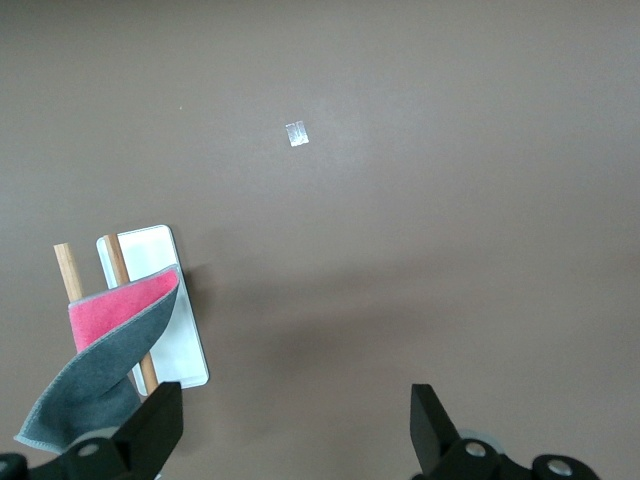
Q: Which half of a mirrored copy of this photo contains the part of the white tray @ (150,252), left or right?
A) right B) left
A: A
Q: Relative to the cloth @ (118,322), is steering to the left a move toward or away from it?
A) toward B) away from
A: A
